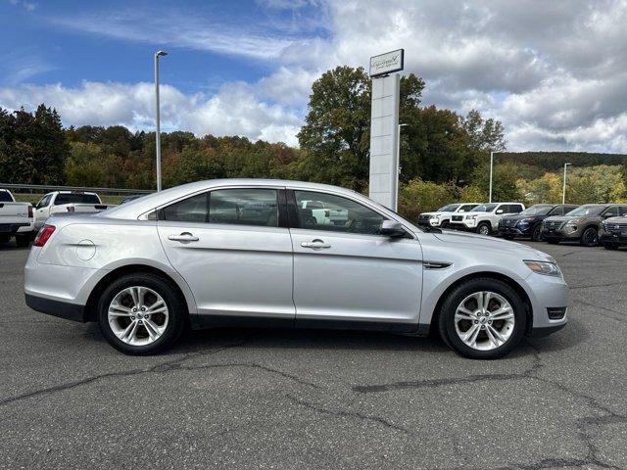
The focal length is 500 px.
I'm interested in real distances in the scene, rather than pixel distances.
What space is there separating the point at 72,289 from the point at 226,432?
2.17 meters

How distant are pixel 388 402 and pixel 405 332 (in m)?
1.01

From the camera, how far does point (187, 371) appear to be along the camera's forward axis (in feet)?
13.4

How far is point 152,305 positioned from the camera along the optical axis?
4.40m

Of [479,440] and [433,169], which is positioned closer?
[479,440]

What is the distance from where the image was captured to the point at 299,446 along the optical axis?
2889 mm

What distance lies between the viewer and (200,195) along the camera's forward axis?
452 cm

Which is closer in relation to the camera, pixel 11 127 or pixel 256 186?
pixel 256 186

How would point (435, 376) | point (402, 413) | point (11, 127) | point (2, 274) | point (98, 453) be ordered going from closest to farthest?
point (98, 453) < point (402, 413) < point (435, 376) < point (2, 274) < point (11, 127)

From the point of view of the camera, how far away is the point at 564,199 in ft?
199

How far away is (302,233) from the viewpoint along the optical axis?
171 inches

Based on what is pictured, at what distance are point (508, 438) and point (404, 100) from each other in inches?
2201

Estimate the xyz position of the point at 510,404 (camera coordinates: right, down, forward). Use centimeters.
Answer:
(140, 120, 352)

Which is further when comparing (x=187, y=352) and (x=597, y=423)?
(x=187, y=352)

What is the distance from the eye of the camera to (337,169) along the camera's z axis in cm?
5288

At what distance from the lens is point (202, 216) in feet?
14.7

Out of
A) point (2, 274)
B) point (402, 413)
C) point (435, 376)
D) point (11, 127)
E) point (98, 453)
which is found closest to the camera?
point (98, 453)

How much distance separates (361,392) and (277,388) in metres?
0.63

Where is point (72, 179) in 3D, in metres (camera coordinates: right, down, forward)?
(-30.45, -7.01, 63.09)

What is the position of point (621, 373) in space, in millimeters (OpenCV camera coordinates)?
(2592, 1166, 4191)

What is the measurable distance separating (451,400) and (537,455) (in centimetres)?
80

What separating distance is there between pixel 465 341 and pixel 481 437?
4.70 ft

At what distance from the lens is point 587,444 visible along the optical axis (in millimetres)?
2971
